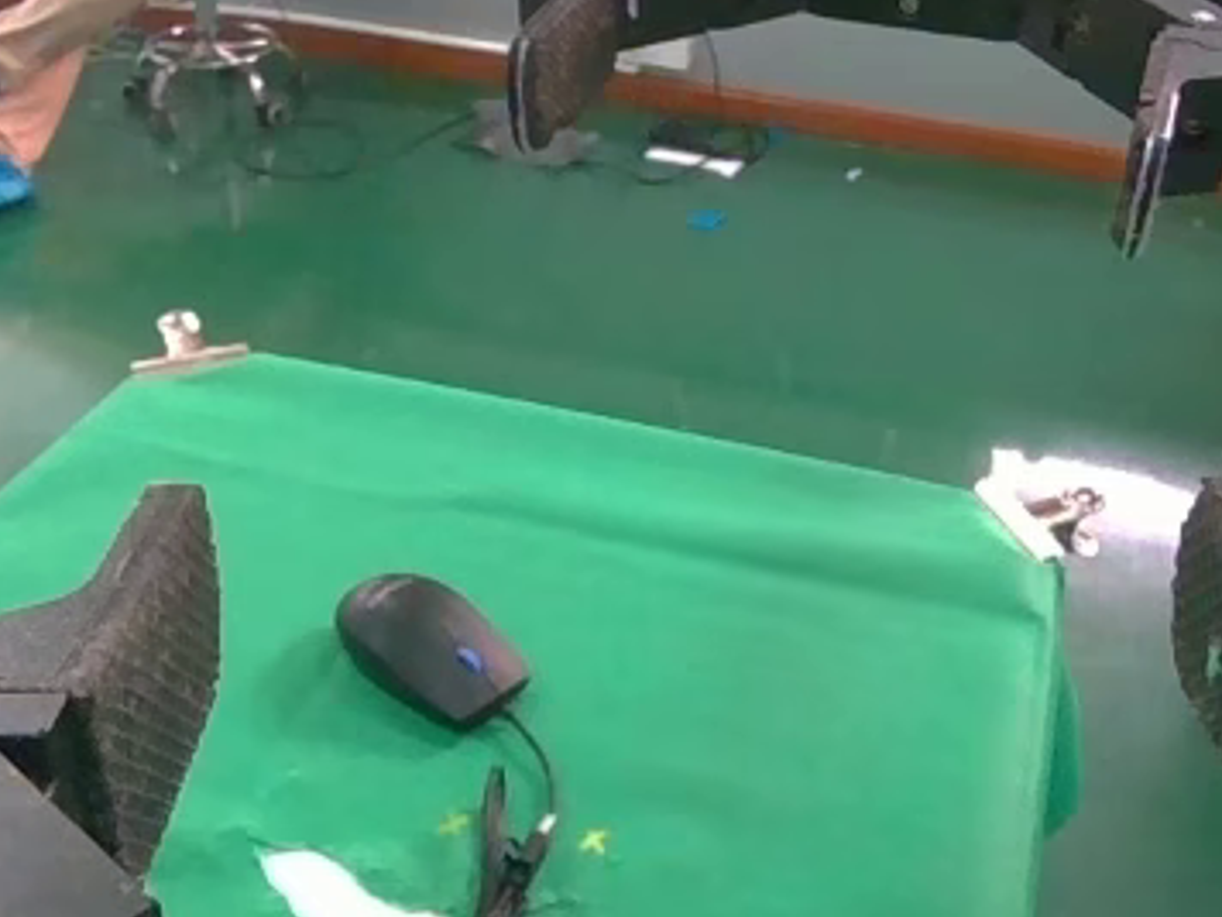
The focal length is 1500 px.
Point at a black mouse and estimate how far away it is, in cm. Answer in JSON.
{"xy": [430, 643], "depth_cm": 72.2}
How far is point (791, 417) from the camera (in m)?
2.311
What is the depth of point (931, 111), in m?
3.140
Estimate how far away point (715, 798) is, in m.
0.677
